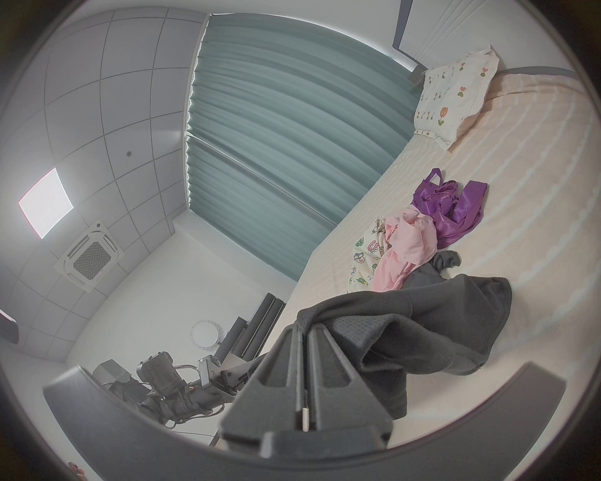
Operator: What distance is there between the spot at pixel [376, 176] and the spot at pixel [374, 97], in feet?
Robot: About 2.4 feet
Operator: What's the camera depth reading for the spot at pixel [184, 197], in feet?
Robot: About 9.0 feet
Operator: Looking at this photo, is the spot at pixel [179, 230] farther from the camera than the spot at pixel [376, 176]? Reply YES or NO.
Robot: YES
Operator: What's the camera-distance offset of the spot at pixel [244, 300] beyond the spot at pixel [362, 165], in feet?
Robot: About 4.7 feet
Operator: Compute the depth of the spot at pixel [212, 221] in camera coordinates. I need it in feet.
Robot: About 9.8 feet
